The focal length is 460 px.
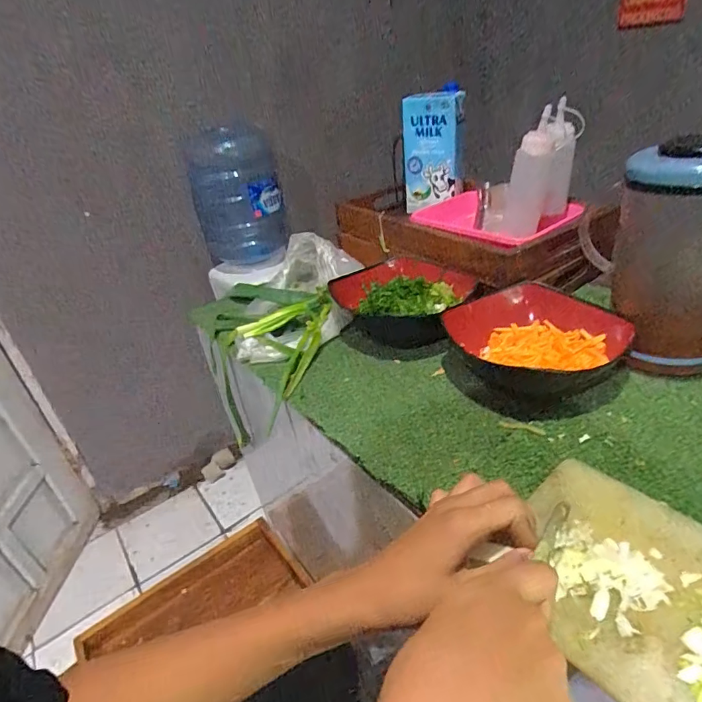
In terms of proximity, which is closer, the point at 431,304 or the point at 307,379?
the point at 307,379

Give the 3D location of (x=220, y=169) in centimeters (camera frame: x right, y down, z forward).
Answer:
(-38.7, -53.6, 136.6)

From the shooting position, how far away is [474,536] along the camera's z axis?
302 mm

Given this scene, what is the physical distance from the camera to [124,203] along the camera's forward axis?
4.392 ft

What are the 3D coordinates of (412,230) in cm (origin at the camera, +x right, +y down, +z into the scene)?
(10.0, -19.5, 74.4)

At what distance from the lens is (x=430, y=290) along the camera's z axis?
65.5cm

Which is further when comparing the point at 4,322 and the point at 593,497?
the point at 4,322

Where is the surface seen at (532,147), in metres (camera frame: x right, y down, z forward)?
(0.249, -0.278, 0.631)

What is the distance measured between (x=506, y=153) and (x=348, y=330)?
0.48 m

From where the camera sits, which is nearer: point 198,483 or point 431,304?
point 431,304

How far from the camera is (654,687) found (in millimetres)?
255

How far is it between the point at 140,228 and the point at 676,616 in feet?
4.97

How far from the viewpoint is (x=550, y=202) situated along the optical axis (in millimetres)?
709

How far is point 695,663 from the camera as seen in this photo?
0.26 meters

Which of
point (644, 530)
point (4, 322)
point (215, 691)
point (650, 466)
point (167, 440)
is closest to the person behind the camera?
point (215, 691)

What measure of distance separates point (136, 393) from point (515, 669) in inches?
67.15

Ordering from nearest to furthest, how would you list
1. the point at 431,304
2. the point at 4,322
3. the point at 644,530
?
the point at 644,530, the point at 431,304, the point at 4,322

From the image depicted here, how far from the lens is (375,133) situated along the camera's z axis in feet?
4.28

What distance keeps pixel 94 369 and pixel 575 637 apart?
1.65m

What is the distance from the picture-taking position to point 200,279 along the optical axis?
157.6 centimetres

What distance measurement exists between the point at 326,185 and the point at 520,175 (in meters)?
0.95

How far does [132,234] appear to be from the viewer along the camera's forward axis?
139.1 centimetres

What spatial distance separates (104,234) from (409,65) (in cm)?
103.9
